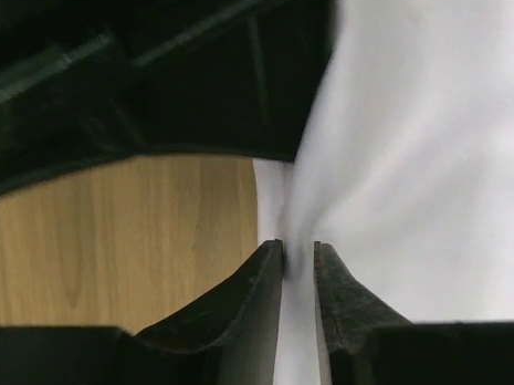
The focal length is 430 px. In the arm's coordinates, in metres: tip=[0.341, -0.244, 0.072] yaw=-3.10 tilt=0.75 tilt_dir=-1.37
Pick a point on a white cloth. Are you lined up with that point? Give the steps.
White cloth: pixel (479, 170)
Going straight down, the gripper lands at: (299, 245)
Error right in the picture ≈ 0.068 m
Error up in the picture ≈ 0.023 m
Picture right, in the arm's axes = (cos(yaw), sin(yaw)) = (cos(-3.10), sin(-3.10)) = (-0.999, -0.042)
Picture up, in the arm's axes = (-sin(yaw), cos(yaw)) = (0.042, -0.999)
Move = error right × picture right + error up × picture up = 0.068 × (-0.999, -0.042) + 0.023 × (0.042, -0.999) = (-0.067, -0.026) m
Goal = tip + move = (0.341, -0.244) + (-0.067, -0.026) = (0.274, -0.270) m
Length of the move = √((-0.067)² + (-0.026)²) = 0.072 m
Lined up (within 0.02 m)? 0.072 ≥ 0.02, so no
